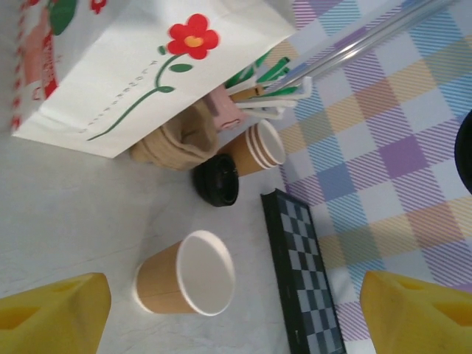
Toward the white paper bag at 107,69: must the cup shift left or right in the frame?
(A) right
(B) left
B
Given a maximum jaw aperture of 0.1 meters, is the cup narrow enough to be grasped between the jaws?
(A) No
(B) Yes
B
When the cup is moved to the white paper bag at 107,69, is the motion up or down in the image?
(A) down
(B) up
B
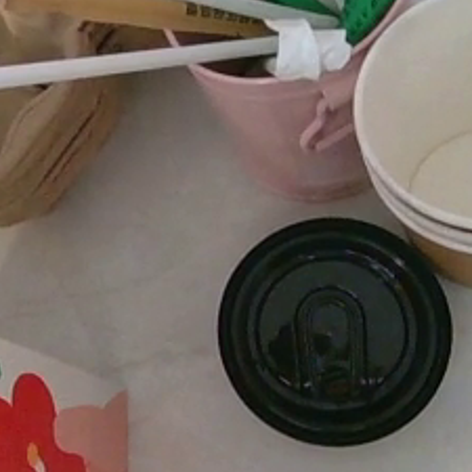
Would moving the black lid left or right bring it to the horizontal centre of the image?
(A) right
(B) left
B
